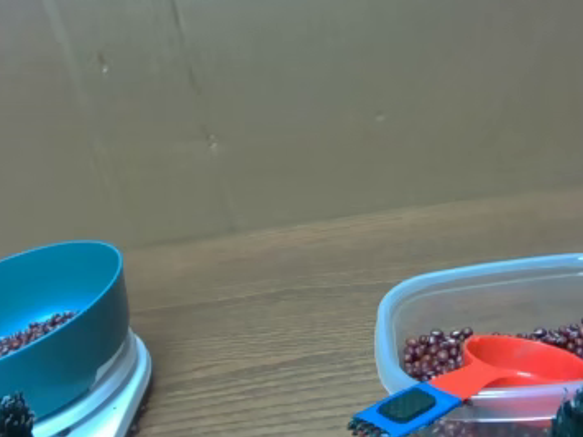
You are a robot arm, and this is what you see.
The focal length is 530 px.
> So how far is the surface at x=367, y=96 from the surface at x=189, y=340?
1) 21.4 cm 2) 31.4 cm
2
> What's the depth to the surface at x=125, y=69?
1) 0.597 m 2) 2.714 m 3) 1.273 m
1
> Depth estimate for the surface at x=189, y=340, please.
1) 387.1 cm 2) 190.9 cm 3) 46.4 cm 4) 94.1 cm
3
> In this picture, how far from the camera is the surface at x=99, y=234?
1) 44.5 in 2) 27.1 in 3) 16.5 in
2
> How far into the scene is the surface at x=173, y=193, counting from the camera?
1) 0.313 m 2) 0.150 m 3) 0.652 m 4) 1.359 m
3
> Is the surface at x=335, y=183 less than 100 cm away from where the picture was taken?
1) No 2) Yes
2
